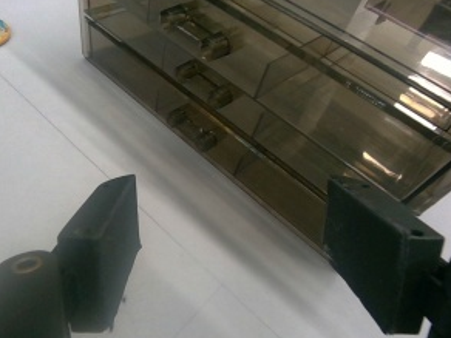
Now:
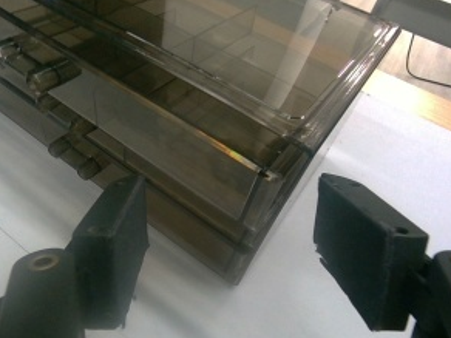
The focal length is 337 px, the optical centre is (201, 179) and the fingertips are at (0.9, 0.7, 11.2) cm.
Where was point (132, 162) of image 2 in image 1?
[260, 139]
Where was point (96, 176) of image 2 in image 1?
[210, 151]
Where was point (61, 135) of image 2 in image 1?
[179, 105]
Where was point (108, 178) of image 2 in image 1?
[222, 154]
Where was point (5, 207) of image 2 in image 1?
[121, 168]
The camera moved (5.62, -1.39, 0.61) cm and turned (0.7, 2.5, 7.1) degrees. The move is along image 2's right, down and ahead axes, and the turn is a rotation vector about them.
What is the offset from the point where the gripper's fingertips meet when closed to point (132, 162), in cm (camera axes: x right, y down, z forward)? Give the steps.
In image 1: (260, 139)
Lens distortion: small
Without the rotation = (260, 139) rotated by (-0.7, -2.5, -7.1) degrees = (240, 137)
Parallax in x = 240 − 132 = 108 px
Pixels from centre = 240 − 201 = 39 px
Depth = (focal length × move right − pixels from centre × move ahead) / parallax = (337 × 5.62 − 39 × 0.61) / 108 = (1893.94 − 23.79) / 108 = 1870.15 / 108 = 17.3 cm
Right of the camera = (x − centre x) × depth / focal length = (132 − 201) × 17.3 / 337 = -3.5 cm
Down from the camera = (y − centre y) × depth / focal length = (162 − 179) × 17.3 / 337 = -0.9 cm
From the fingertips = (right, down, depth) − fingertips = (-3.5, -0.9, 17.3) − (0.9, 0.7, 11.2) = (-4.4, -1.6, 6.1) cm
Would closing now pinch that exact spot? no
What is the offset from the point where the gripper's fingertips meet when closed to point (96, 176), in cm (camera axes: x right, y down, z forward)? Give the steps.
In image 1: (210, 151)
Lens distortion: small
Without the rotation = (210, 151) rotated by (-0.7, -2.5, -7.1) degrees = (192, 155)
Parallax in x = 192 − 96 = 96 px
Pixels from centre = 192 − 201 = -9 px
Depth = (focal length × move right − pixels from centre × move ahead) / parallax = (337 × 5.62 − (-9) × 0.61) / 96 = (1893.94 − (-5.49)) / 96 = 1899.43 / 96 = 19.8 cm
Right of the camera = (x − centre x) × depth / focal length = (96 − 201) × 19.8 / 337 = -6.2 cm
Down from the camera = (y − centre y) × depth / focal length = (176 − 179) × 19.8 / 337 = -0.2 cm
From the fingertips = (right, down, depth) − fingertips = (-6.2, -0.2, 19.8) − (0.9, 0.7, 11.2) = (-7.1, -0.9, 8.6) cm
Would closing now pinch that exact spot? no
